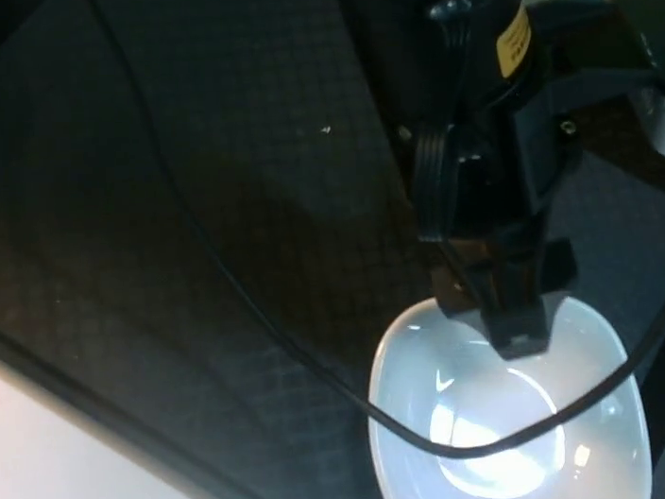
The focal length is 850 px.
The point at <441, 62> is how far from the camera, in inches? about 9.9 inches
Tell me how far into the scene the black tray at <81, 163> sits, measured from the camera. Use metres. about 0.438 metres
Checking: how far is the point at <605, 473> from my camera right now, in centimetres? about 38.9 centimetres
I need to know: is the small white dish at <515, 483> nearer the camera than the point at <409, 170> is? no
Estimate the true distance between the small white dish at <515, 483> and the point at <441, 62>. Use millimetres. about 227 millimetres
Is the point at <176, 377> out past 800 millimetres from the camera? no
